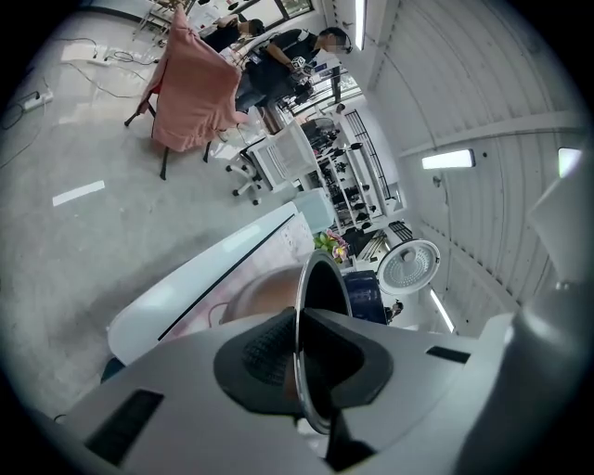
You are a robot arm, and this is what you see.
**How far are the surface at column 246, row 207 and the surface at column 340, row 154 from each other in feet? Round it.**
9

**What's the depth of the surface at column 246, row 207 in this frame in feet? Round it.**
5

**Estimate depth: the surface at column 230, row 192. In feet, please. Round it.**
4

